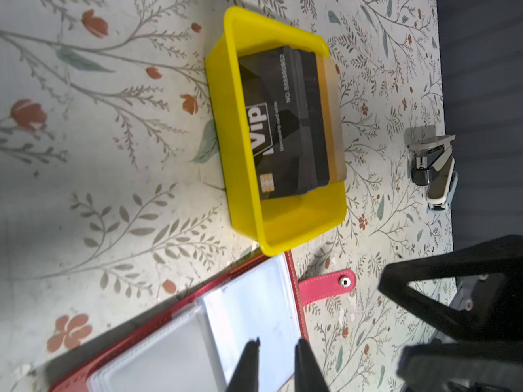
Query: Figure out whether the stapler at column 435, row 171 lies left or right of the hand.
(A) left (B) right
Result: (B) right
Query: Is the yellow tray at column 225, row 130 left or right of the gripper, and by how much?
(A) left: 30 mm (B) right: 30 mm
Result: (A) left: 30 mm
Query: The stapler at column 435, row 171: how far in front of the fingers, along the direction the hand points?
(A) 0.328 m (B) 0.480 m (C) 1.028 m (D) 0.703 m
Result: (A) 0.328 m
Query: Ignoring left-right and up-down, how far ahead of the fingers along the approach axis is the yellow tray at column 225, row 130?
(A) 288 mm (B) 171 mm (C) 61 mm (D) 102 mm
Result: (D) 102 mm
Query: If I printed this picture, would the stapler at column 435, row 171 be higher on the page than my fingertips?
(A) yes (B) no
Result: (A) yes
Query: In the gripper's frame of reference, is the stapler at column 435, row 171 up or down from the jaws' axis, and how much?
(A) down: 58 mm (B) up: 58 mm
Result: (A) down: 58 mm
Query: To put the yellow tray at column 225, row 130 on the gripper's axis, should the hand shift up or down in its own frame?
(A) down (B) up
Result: (B) up
